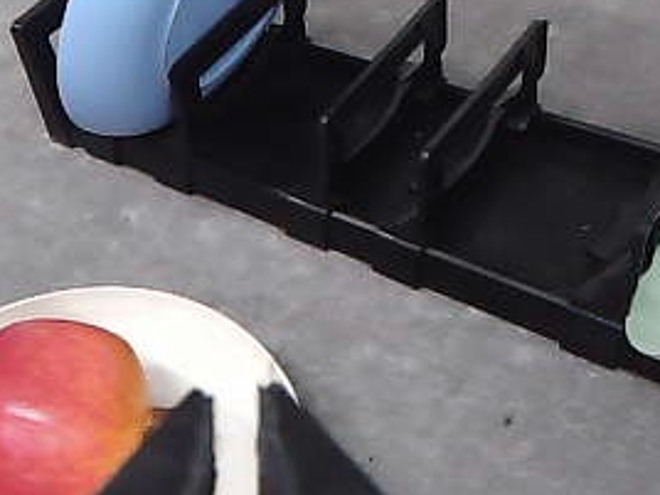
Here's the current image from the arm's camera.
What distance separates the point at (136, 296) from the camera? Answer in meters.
About 0.483 m
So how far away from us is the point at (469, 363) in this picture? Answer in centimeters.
About 47.2 cm
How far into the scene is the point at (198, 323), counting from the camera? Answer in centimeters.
About 47.3 cm
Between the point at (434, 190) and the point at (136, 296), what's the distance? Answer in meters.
About 0.137 m
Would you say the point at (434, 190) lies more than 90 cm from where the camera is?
No
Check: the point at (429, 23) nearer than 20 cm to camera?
No
